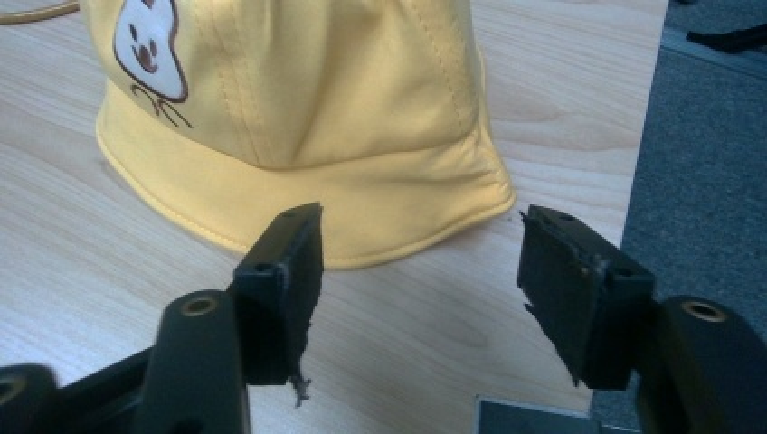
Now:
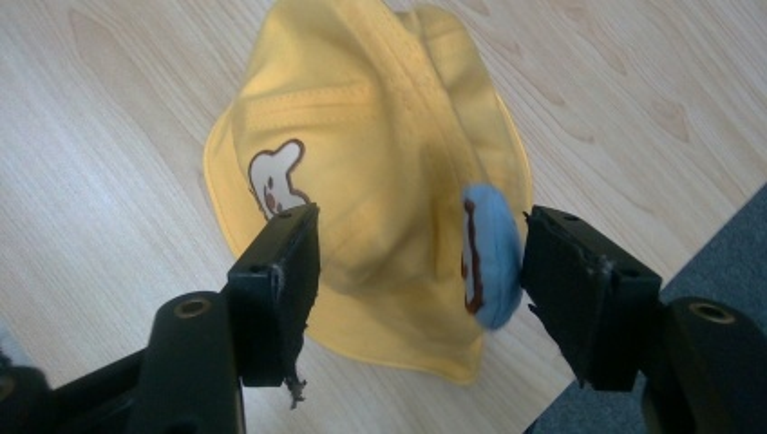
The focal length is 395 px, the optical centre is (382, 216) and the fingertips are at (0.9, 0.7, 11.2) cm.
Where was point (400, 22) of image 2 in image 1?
out of view
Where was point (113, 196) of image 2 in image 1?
[2, 226]
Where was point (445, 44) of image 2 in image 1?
out of view
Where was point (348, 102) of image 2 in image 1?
out of view
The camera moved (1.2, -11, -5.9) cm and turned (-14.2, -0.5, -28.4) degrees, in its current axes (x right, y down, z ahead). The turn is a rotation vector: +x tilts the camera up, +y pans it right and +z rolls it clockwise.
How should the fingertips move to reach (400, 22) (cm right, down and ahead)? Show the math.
Match in image 1: out of view, so can't triangulate
Depth ≈ 12.5 cm
Right of the camera = (x − centre x) × depth ÷ focal length = (400 − 382) × 12.5 ÷ 395 = 0.6 cm
Down from the camera = (y − centre y) × depth ÷ focal length = (22 − 216) × 12.5 ÷ 395 = -6.1 cm
From the fingertips = (right, down, depth) − fingertips = (0.6, -6.1, 12.5) − (0.9, 0.7, 11.2) = (-0.3, -6.8, 1.3) cm
Between the fingers? no
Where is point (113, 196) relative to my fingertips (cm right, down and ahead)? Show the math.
Match in image 1: (2, 226)
Lens distortion: small
Without the rotation = (2, 226) rotated by (14.2, 0.5, 28.4) degrees = (45, -68)
Shift in y = -68 − 196 = -264 px
Pixels from centre = -68 − 216 = -284 px
Depth = (focal length × move down − pixels from centre × move ahead) ÷ shift = (395 × (-11) − (-284) × (-5.9)) ÷ (-264) = (-4345 − 1675.6) ÷ (-264) = -6020.6 ÷ (-264) = 22.8 cm
Right of the camera ≈ -15.8 cm
Down from the camera ≈ -1.2 cm
From the fingertips = (right, down, depth) − fingertips = (-15.8, -1.2, 22.8) − (0.9, 0.7, 11.2) = (-16.7, -1.9, 11.6) cm
Between the fingers? no
